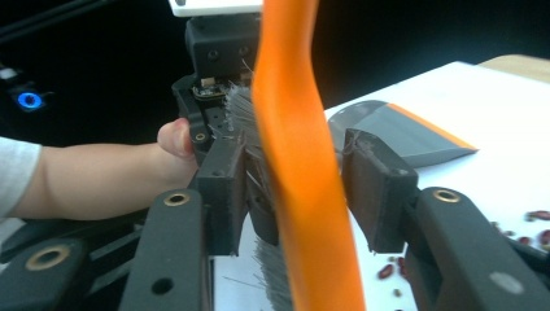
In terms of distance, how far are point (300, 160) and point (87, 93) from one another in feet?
3.351

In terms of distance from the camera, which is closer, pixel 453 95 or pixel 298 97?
pixel 298 97

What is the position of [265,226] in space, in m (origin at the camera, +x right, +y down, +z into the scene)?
(-0.003, 0.026, 0.105)

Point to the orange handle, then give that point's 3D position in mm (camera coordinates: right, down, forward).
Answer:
(295,161), at (6, 2, 81)

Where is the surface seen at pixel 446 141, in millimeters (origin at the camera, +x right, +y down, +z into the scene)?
(212, -16, 344)

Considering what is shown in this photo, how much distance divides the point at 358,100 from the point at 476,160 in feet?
0.701

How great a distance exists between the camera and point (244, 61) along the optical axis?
181 millimetres

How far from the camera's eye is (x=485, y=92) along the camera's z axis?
414mm

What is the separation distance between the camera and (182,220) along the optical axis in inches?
2.42

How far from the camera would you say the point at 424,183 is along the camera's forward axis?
30.9cm

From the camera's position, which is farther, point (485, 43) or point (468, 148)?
point (485, 43)

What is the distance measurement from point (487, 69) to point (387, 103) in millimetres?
176

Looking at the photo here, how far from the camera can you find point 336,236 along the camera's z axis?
0.275ft

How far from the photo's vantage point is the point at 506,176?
0.924 feet

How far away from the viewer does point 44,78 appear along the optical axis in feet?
2.739

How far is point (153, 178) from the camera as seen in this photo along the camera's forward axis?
0.334 m

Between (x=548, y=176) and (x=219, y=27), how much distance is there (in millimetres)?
325

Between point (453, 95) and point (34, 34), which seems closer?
point (453, 95)
